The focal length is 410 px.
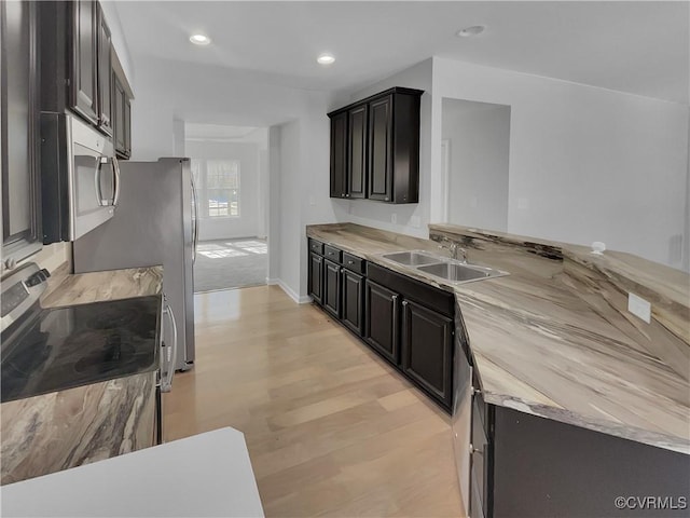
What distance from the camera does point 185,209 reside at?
326 centimetres

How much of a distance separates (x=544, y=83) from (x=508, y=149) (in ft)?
2.67

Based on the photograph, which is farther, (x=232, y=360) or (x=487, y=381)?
(x=232, y=360)

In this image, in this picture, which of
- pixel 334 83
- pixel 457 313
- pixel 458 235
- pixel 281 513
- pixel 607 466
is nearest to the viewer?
pixel 607 466

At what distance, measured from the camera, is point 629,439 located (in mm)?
1187

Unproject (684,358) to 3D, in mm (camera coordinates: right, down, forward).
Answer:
(1074, 316, 1307)

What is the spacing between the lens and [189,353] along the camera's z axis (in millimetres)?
3434

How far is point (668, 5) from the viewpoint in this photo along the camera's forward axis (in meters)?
2.63

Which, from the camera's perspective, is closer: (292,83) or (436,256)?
(436,256)

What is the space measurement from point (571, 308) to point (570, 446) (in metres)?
1.01

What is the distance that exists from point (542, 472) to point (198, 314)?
4.25 m

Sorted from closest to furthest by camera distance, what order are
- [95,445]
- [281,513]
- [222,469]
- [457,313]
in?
[222,469]
[95,445]
[281,513]
[457,313]

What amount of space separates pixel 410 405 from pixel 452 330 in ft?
2.13

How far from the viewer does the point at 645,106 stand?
5.14 meters

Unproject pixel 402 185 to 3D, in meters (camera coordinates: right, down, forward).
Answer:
(0.54, -0.69, 3.88)

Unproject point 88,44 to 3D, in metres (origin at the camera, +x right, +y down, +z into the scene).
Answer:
(-0.86, -0.72, 1.39)

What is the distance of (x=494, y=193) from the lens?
481 centimetres

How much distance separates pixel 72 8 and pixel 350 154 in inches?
143

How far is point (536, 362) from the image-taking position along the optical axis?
1494 mm

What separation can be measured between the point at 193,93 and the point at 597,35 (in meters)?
3.73

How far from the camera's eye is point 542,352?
158cm

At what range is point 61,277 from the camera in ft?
8.80

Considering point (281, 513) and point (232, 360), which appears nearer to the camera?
point (281, 513)
